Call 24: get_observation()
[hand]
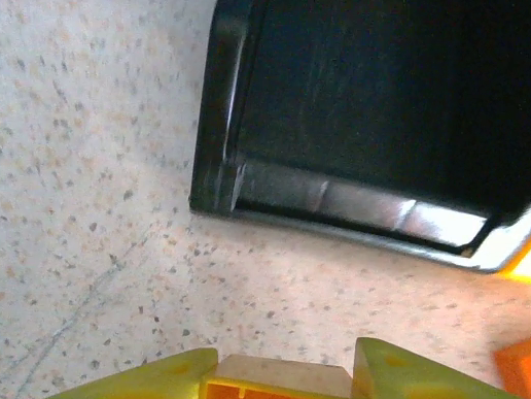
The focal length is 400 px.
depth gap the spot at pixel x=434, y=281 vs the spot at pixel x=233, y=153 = 5.4 centimeters.
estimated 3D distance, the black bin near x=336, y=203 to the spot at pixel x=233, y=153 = 4.2 centimeters.
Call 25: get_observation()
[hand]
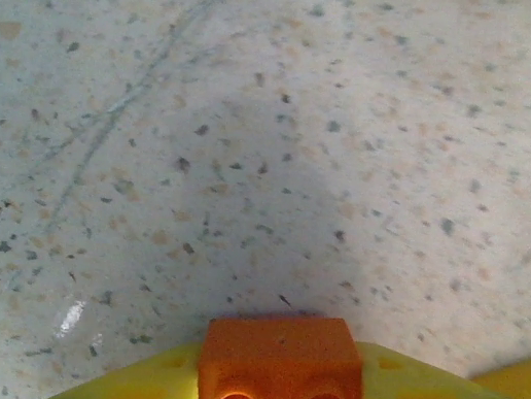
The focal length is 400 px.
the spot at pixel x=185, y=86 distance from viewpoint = 9.1 centimeters.
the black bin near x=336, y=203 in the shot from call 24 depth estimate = 14.1 centimeters.
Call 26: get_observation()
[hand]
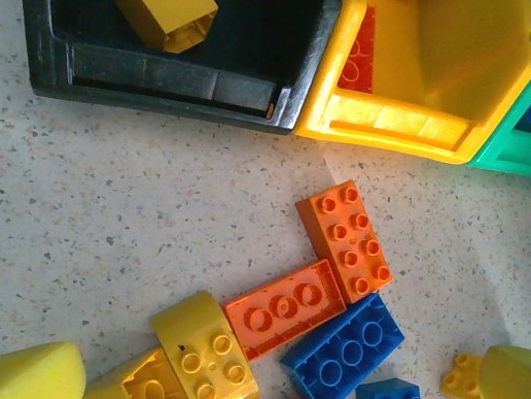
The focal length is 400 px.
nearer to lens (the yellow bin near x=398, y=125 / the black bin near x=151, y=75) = The black bin.
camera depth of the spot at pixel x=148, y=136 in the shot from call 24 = 17.5 centimeters.
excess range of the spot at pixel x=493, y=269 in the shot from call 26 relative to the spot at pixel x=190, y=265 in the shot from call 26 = 7.5 centimeters.
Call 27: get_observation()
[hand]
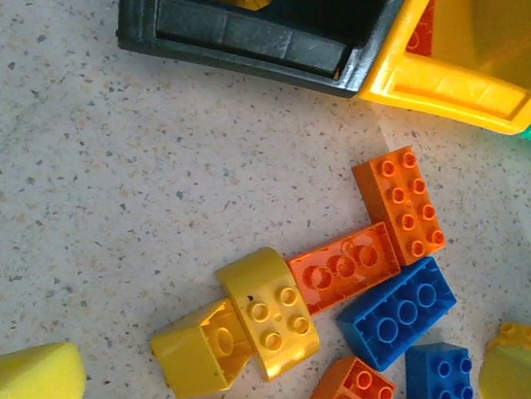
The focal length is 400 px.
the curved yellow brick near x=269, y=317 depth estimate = 19.2 centimeters.
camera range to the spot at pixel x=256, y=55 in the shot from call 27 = 19.4 centimeters.
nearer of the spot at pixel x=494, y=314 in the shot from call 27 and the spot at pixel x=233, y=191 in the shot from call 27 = The spot at pixel x=233, y=191 in the shot from call 27.
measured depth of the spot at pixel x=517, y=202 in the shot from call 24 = 13.8 centimeters.
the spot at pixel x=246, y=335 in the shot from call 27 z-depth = 19.6 centimeters.
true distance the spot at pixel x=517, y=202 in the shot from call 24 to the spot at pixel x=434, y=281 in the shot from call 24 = 5.5 centimeters.
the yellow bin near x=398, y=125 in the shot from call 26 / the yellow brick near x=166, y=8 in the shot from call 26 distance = 13.3 centimeters.
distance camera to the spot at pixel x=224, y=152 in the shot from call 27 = 21.6 centimeters.
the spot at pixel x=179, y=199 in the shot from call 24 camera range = 17.1 centimeters.
